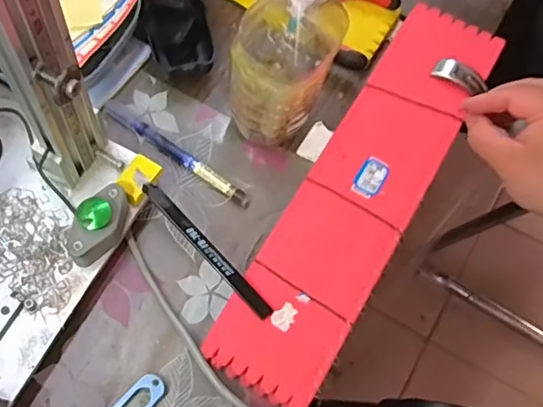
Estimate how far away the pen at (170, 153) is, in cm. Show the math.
Edges: (108, 106), (248, 203)
Physical size across the line of sight ≈ 13.4 cm
Apparent size = √((248 − 108)² + (203 − 106)²) = 170 px
Focal length ≈ 560 px
Distance from the camera = focal length × physical size / apparent size = 560 × 13.4 / 170 = 44.1 cm
